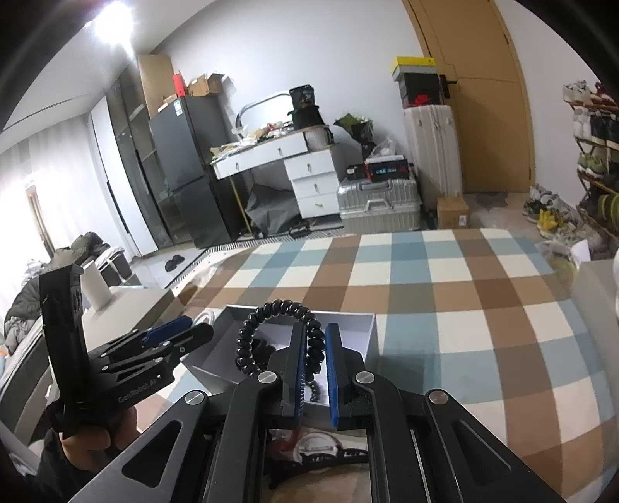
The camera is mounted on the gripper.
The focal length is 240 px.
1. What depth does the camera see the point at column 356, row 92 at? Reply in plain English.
Relative to the camera, the point at column 356, row 92 sits at a depth of 144.9 cm.
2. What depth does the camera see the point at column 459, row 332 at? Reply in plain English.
Relative to the camera, the point at column 459, row 332 sits at a depth of 23.1 cm.
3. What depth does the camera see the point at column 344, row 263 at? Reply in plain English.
Relative to the camera, the point at column 344, row 263 sits at a depth of 42.2 cm.
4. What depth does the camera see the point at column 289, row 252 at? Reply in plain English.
Relative to the camera, the point at column 289, row 252 sits at a depth of 51.3 cm.
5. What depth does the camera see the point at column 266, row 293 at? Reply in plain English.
Relative to the camera, the point at column 266, row 293 sits at a depth of 40.0 cm.
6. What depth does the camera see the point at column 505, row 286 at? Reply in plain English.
Relative to the camera, the point at column 505, row 286 sits at a depth of 25.9 cm.
